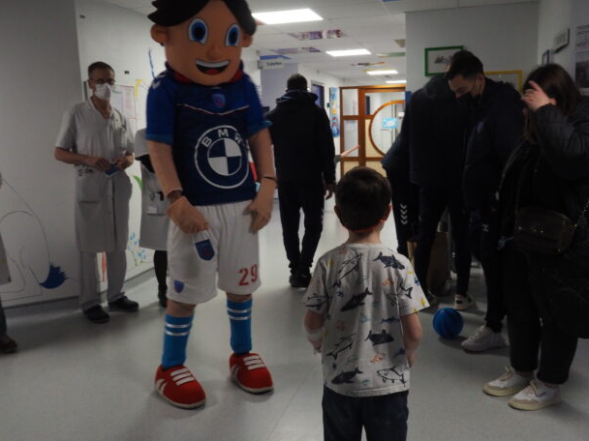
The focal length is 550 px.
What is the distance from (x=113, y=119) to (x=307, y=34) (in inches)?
155

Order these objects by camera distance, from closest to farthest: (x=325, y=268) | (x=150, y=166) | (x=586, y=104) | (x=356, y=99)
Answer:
(x=325, y=268) < (x=586, y=104) < (x=150, y=166) < (x=356, y=99)

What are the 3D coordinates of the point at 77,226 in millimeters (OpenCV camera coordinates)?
(-1322, 38, 3385)

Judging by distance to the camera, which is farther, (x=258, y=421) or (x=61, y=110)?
(x=61, y=110)

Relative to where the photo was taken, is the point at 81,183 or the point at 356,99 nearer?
the point at 81,183

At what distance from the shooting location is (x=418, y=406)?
2231mm

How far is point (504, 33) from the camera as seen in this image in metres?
4.83

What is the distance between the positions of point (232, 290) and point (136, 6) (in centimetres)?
301

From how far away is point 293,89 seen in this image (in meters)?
3.80

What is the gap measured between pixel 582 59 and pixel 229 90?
191cm

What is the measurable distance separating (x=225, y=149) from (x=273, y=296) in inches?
69.6

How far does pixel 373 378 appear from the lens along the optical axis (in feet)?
4.47

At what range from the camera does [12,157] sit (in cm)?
358

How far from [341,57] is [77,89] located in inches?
242

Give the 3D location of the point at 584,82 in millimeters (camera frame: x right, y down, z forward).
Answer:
(1527, -726, 2886)

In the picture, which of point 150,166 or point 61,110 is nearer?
point 150,166

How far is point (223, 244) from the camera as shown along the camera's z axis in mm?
2290

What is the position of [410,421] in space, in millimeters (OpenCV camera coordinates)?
(445, 773, 2118)

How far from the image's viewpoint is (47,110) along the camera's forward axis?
3.64 m

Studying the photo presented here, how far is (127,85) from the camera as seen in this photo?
433 cm

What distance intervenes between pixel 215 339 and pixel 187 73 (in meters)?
1.51

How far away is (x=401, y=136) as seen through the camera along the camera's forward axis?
11.0 ft

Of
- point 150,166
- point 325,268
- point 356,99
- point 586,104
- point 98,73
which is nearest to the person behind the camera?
point 325,268
